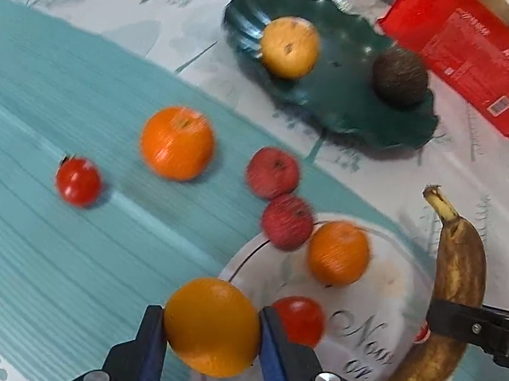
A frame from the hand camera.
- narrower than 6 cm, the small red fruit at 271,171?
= yes
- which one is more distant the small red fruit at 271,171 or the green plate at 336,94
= green plate
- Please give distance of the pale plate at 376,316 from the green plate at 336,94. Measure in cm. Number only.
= 19.8
